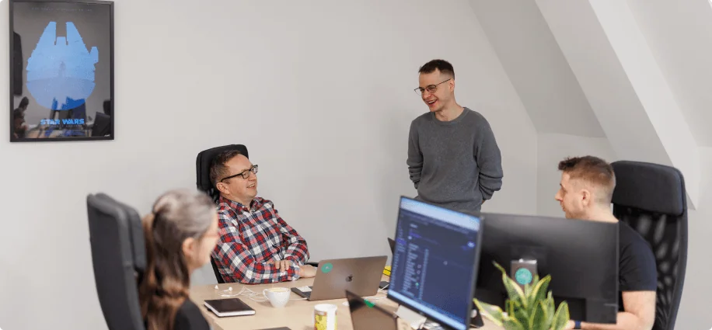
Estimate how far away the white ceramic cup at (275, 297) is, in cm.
287.5
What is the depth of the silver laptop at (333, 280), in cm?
296.9
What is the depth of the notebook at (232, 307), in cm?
281.4
